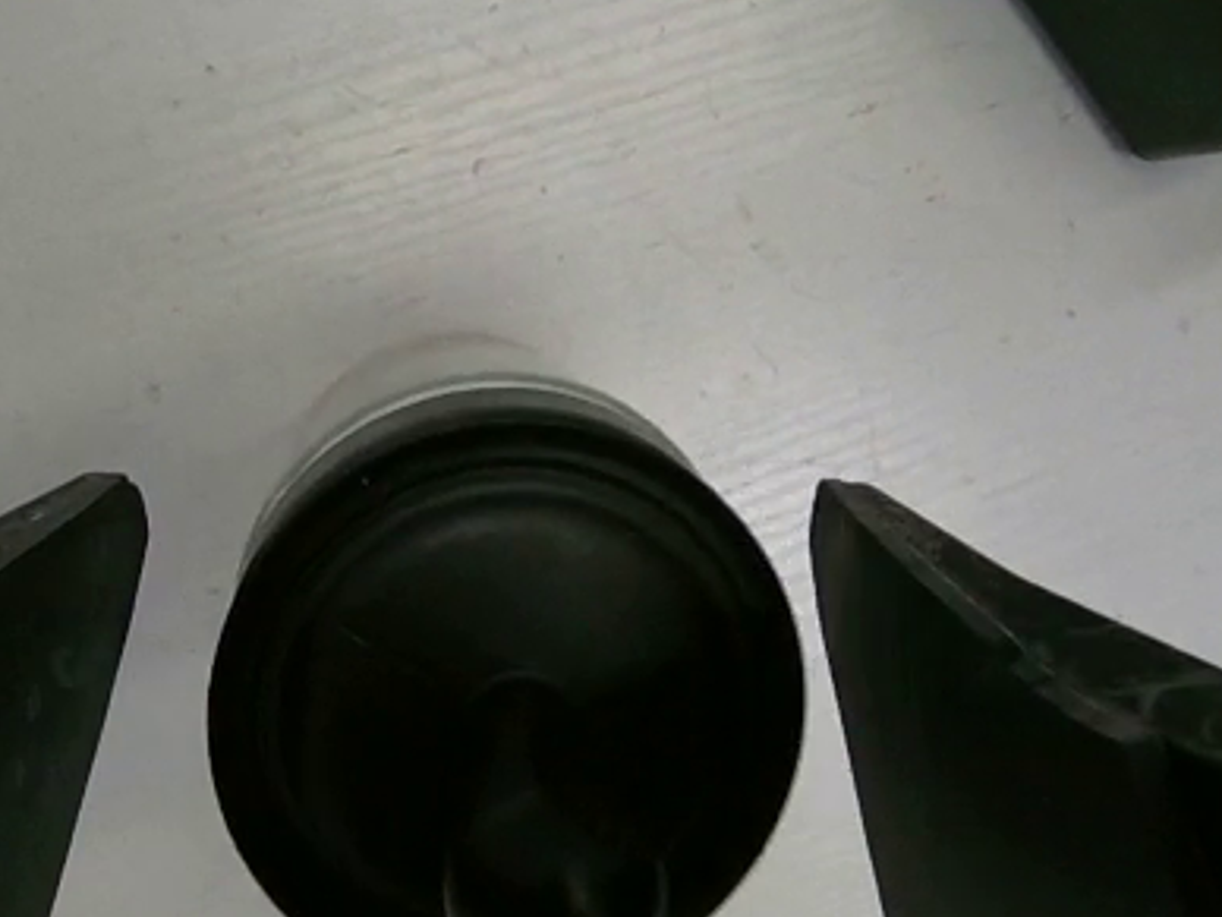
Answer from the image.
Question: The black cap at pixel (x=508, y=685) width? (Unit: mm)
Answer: 61 millimetres

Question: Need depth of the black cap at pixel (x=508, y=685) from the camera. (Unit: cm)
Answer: 12.1 centimetres

